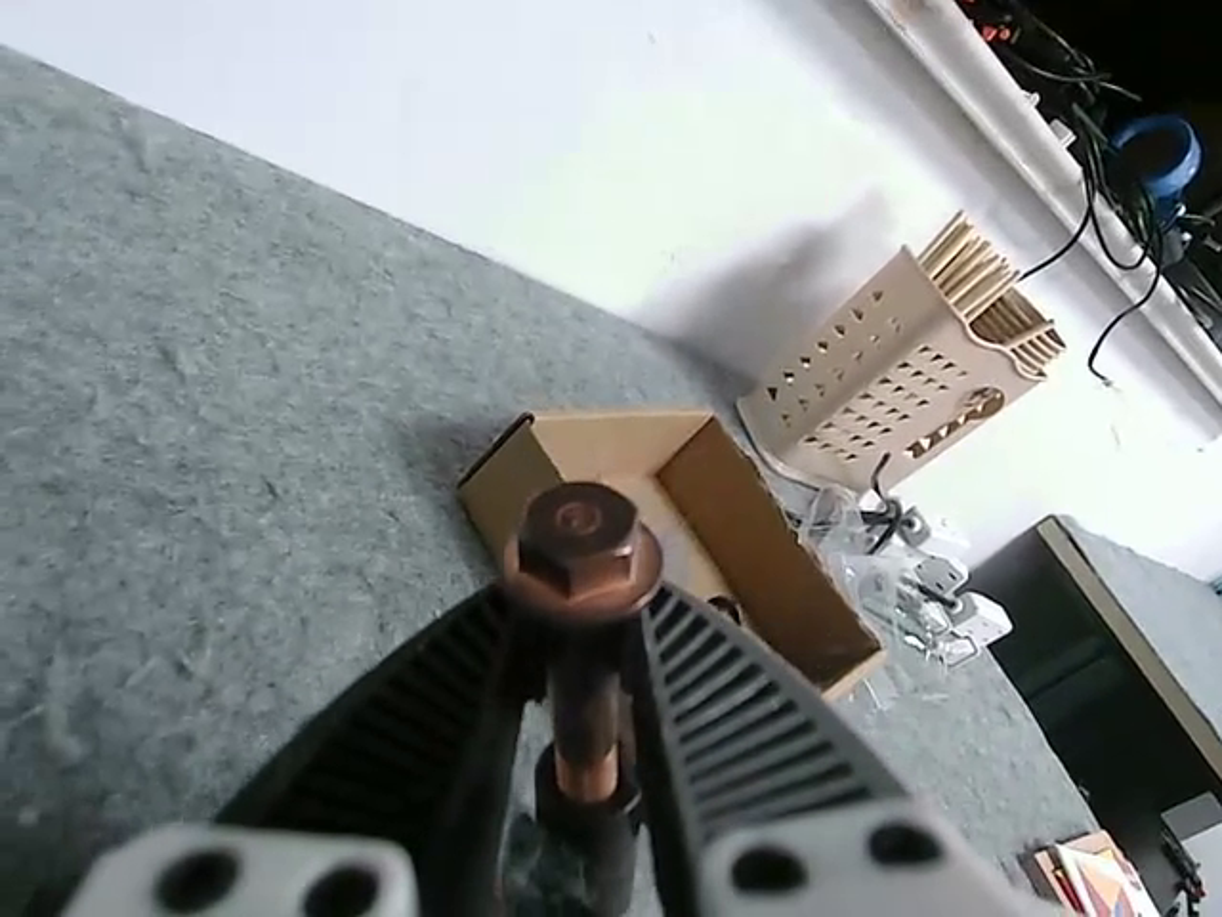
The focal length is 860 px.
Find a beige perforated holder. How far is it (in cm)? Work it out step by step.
Location: (905, 371)
Opposite edges: (771, 462), (1011, 286)
Apparent size = √((1011 − 771)² + (462 − 286)²) = 298 px
Actual size ≈ 18.9 cm
Distance from the camera = focal length × actual size / apparent size = 860 × 18.9 / 298 = 54.5 cm
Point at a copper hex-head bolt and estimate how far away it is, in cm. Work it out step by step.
Location: (583, 562)
Opposite edges: (523, 522), (652, 593)
Apparent size = √((652 − 523)² + (593 − 522)²) = 147 px
Actual size ≈ 2.0 cm
Distance from the camera = focal length × actual size / apparent size = 860 × 2.0 / 147 = 11.7 cm
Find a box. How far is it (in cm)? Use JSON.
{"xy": [715, 516], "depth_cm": 45.0}
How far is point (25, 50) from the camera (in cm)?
35.6
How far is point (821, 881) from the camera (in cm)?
7.0
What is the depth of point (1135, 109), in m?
0.775
